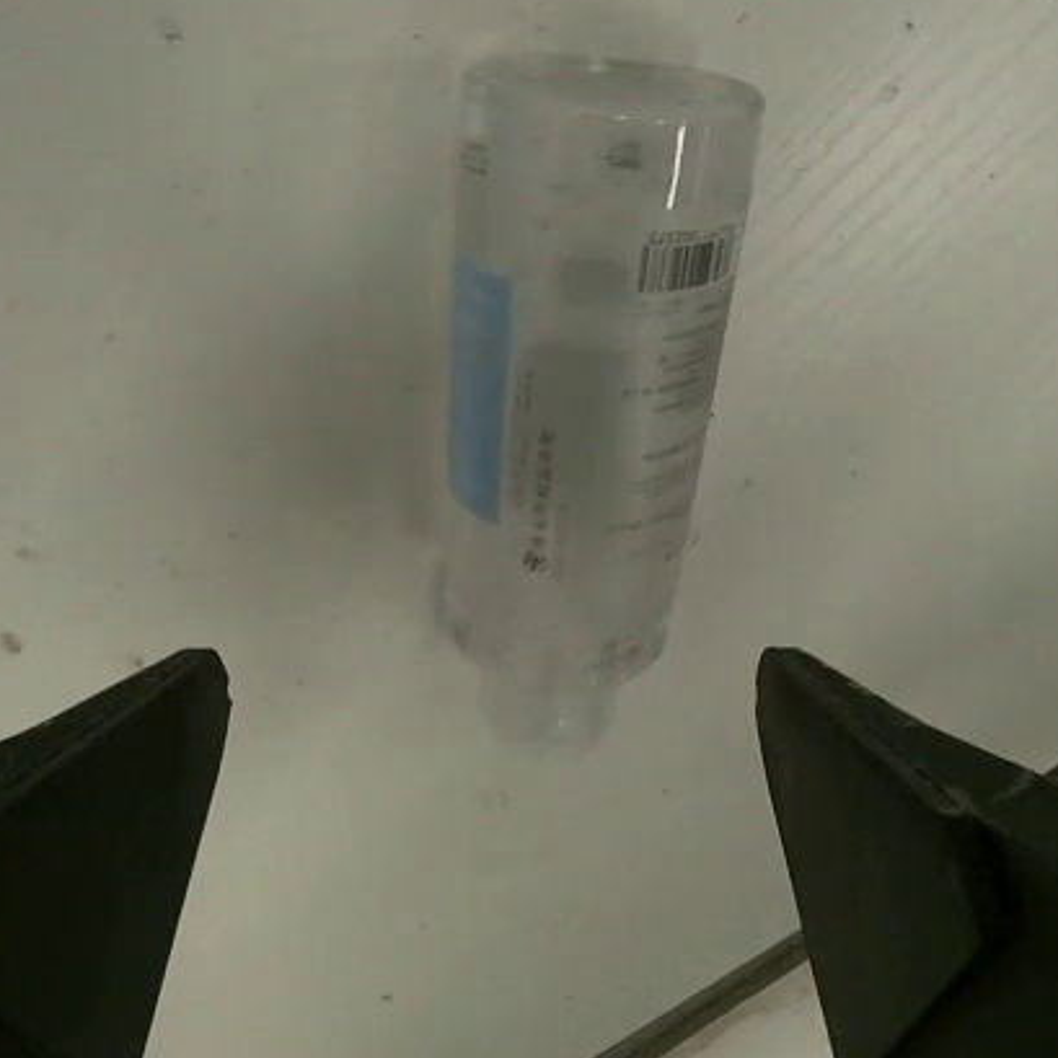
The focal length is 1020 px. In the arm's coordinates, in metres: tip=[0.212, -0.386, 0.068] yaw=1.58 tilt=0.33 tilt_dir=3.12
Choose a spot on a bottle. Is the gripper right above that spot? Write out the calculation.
Bottle: pixel (606, 172)
Going straight down, the gripper lands at: (487, 601)
Error right in the image ≈ 0.018 m
Error up in the image ≈ 0.067 m
Image right, in the arm's axes = (cos(yaw), sin(yaw)) = (cos(1.58), sin(1.58)) = (-0.009, 1.000)
Image up, in the arm's axes = (-sin(yaw), cos(yaw)) = (-1.000, -0.009)
Move = error right × image right + error up × image up = 0.018 × (-0.009, 1.000) + 0.067 × (-1.000, -0.009) = (-0.067, 0.017) m
Target = tip + move = (0.212, -0.386) + (-0.067, 0.017) = (0.145, -0.369) m
Length of the move = √((-0.067)² + 0.017²) = 0.069 m
Lined up (within 0.02 m)? 0.069 ≥ 0.02, so no
